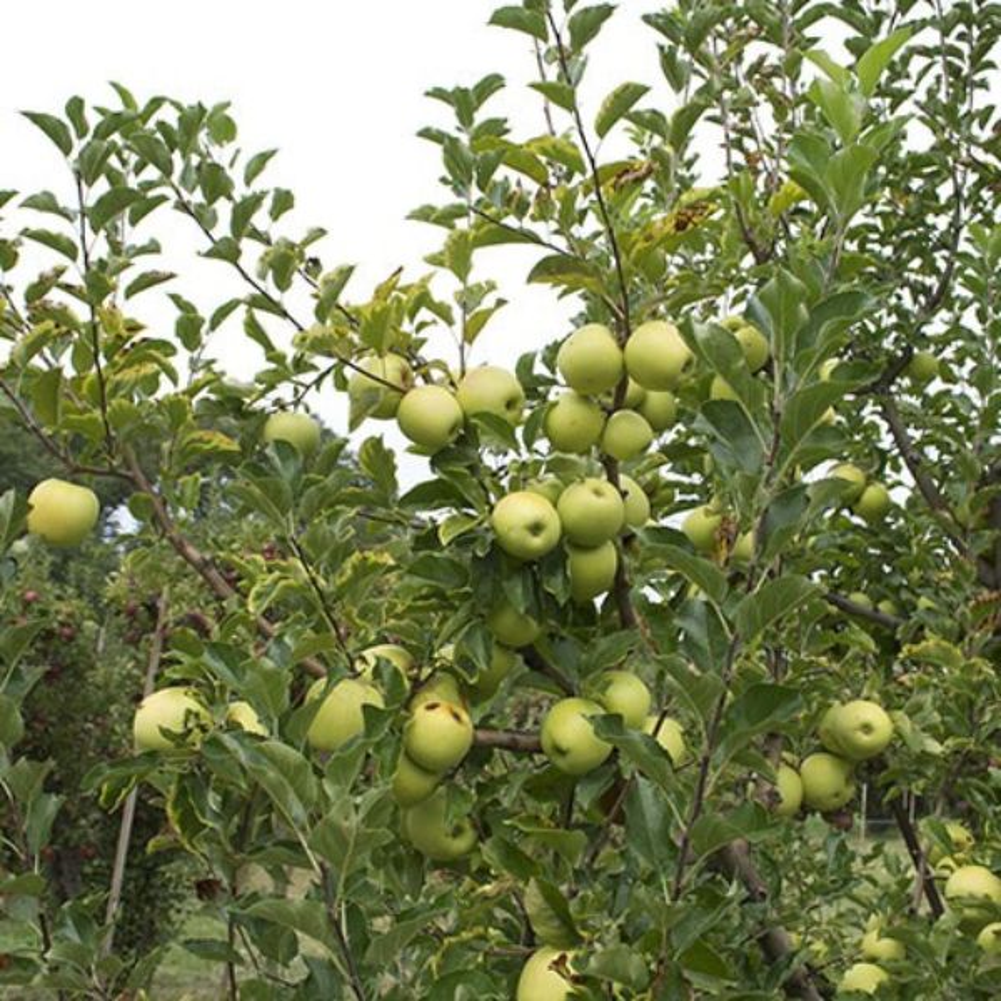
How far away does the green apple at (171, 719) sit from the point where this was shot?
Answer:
approximately 1.59 meters
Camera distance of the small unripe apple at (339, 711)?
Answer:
approximately 1.56 meters
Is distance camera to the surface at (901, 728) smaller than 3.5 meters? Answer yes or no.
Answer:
yes
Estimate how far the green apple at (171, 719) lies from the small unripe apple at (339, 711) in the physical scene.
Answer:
approximately 0.15 meters
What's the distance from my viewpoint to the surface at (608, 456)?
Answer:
approximately 1.68 meters
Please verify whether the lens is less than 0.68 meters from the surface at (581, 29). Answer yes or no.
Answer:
no
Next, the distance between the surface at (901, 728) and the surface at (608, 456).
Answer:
approximately 0.60 meters
